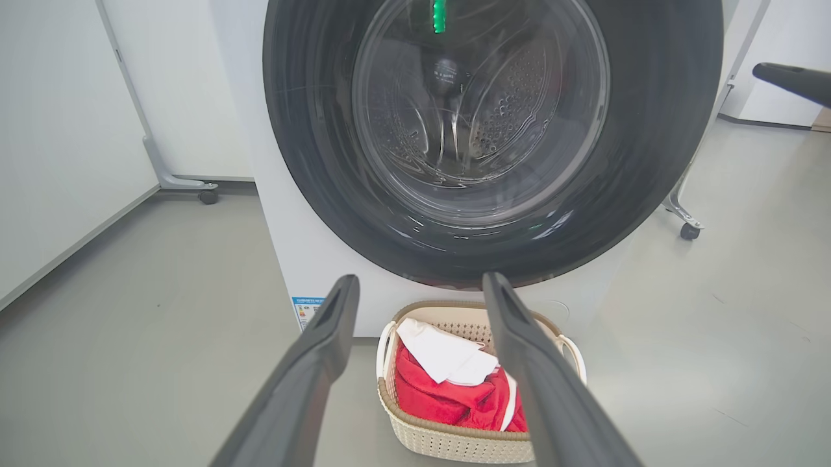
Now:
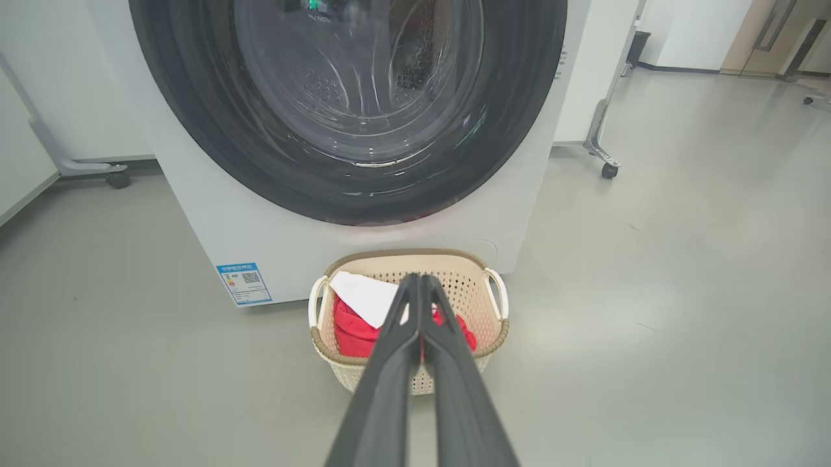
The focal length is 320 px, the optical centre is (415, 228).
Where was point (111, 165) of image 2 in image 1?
[205, 182]
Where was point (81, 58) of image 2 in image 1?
[193, 90]
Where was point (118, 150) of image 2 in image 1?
[214, 170]
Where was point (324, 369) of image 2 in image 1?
[381, 418]
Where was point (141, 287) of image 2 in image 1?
[218, 303]
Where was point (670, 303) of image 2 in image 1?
[761, 394]
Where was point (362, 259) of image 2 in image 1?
[430, 307]
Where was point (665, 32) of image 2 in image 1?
[750, 84]
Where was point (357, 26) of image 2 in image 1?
[457, 92]
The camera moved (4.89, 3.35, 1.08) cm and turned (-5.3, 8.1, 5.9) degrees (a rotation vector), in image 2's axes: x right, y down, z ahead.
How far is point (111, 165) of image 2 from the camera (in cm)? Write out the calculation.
Match in image 1: (205, 182)
Lens distortion: too large to triangulate
Estimated depth ≈ 101.9 cm
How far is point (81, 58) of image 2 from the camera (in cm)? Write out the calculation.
Match in image 1: (193, 90)
Lens distortion: too large to triangulate
Estimated depth ≈ 80.5 cm
